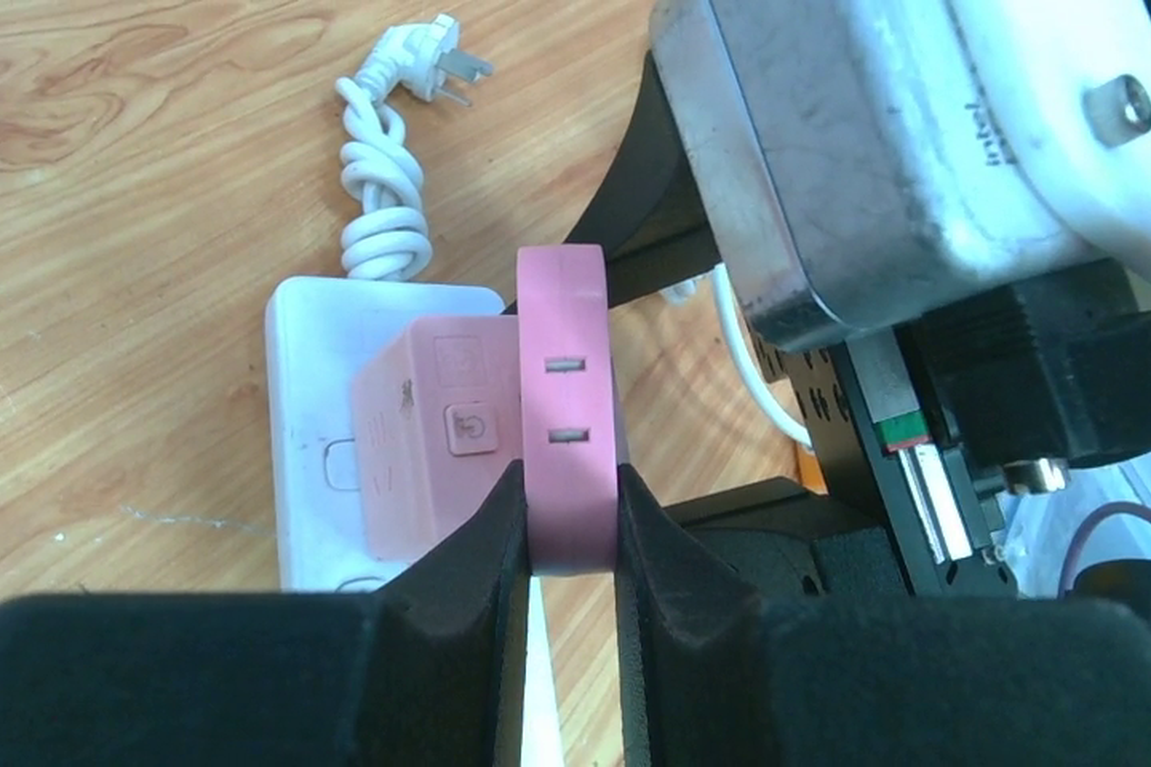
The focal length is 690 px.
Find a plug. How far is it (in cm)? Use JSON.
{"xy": [416, 55], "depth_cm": 26.4}
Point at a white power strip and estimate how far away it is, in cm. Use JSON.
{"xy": [336, 318], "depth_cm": 21.5}
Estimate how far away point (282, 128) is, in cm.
25.3
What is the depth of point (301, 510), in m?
0.20
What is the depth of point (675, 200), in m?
0.14
